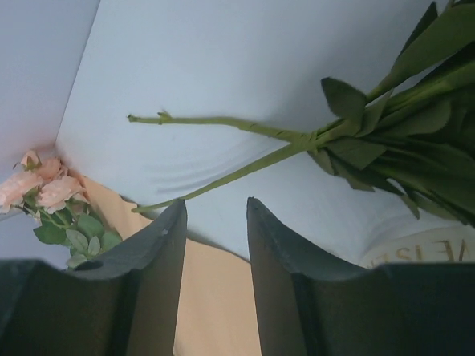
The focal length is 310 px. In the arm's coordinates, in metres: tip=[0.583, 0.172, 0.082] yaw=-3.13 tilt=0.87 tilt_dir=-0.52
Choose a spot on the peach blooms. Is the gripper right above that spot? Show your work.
Peach blooms: at (18, 188)
Where the gripper would land: (291, 163)
Error right in the image ~ -0.388 m
Error up in the image ~ -0.149 m
Image right, in the arm's axes = (cos(yaw), sin(yaw)) = (cos(-3.13), sin(-3.13)) = (-1.000, -0.012)
Image up, in the arm's axes = (-sin(yaw), cos(yaw)) = (0.012, -1.000)
Move = error right * image right + error up * image up = -0.388 * (-1.000, -0.012) + (-0.149) * (0.012, -1.000) = (0.386, 0.154) m
Goal = tip + move = (0.583, 0.172) + (0.386, 0.154) = (0.969, 0.326) m
Distance to move = sqrt(0.386**2 + 0.154**2) = 0.416 m
Lined up (within 0.02 m)? 0.416 >= 0.02, so no
